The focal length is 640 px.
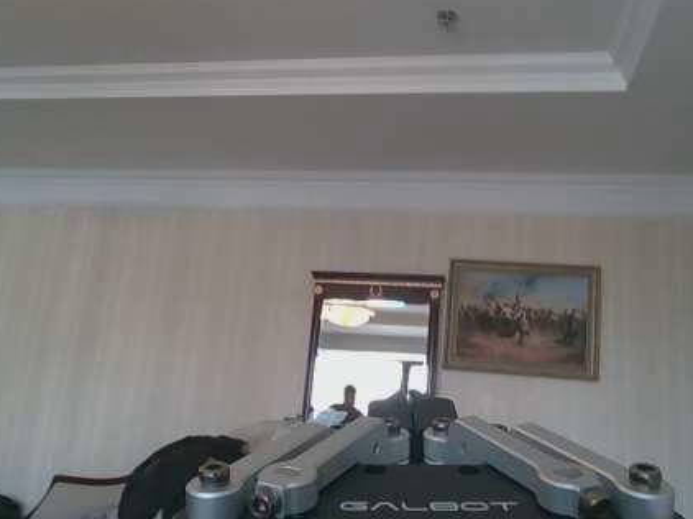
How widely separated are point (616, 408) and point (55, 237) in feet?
11.559

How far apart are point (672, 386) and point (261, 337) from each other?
222.7 cm

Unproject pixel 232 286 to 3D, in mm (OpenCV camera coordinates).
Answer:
(-674, 161, 3862)

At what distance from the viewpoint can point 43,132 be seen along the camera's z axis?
12.035ft

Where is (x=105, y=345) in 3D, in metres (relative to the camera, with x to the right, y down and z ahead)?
(-1.448, 0.521, 3.938)

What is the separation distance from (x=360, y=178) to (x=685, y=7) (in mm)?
2070

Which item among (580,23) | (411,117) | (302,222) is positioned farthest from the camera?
(302,222)

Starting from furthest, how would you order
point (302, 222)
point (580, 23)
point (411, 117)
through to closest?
point (302, 222) → point (411, 117) → point (580, 23)

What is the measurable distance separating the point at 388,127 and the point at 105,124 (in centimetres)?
151.9

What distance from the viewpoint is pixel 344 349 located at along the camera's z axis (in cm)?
356.8

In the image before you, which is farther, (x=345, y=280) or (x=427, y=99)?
(x=345, y=280)

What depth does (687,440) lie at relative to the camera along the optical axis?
10.242 feet

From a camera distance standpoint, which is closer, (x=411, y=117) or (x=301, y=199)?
(x=411, y=117)

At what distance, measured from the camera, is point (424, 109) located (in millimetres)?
2997

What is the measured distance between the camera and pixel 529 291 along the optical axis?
3.470 meters

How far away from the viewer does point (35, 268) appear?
418.6cm

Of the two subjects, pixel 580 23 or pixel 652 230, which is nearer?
pixel 580 23

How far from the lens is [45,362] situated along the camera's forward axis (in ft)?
13.113

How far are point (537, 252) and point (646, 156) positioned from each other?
0.745 metres

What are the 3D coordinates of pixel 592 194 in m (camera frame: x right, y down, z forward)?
(1.375, -0.364, 3.540)

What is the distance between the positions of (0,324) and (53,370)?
1.660 ft

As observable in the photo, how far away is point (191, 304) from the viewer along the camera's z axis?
12.763 ft

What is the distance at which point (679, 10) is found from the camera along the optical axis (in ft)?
6.989
